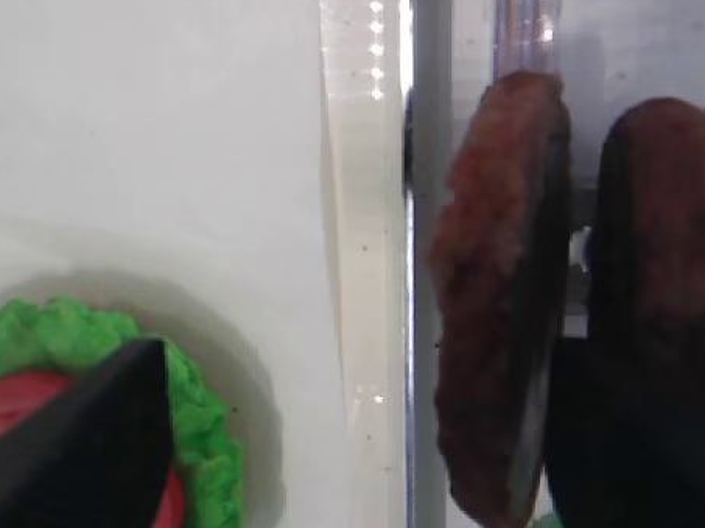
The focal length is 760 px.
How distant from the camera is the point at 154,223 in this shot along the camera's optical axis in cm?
22.7

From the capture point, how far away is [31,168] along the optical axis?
22.8 centimetres

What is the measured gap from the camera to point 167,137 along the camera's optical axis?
0.217m

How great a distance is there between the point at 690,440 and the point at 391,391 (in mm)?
149

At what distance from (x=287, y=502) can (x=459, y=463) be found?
137 mm

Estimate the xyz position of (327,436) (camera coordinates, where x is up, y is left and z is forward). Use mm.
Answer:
(-54, 8, 242)

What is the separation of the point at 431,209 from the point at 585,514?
4.58 inches

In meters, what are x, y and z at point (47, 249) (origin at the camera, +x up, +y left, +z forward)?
(0.004, 0.094, 0.237)

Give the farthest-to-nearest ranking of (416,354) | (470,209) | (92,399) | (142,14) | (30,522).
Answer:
(416,354)
(142,14)
(470,209)
(92,399)
(30,522)

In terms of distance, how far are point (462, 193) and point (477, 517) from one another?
5.7 centimetres

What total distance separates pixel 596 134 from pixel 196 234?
0.116m

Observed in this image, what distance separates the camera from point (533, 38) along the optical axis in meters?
0.191

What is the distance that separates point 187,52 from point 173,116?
0.061 feet

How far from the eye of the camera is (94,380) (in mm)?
102

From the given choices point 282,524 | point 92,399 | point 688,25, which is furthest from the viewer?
point 282,524

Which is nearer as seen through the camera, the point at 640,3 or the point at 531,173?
the point at 531,173

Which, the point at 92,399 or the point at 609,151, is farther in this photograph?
the point at 609,151

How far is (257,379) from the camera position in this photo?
0.239 m

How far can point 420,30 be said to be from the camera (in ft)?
0.640

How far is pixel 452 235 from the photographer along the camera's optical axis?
0.121m

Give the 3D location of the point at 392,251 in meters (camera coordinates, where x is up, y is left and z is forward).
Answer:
(0.004, -0.012, 0.217)

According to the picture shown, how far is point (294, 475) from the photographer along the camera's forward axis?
24.9 centimetres

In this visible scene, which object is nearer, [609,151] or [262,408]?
[609,151]
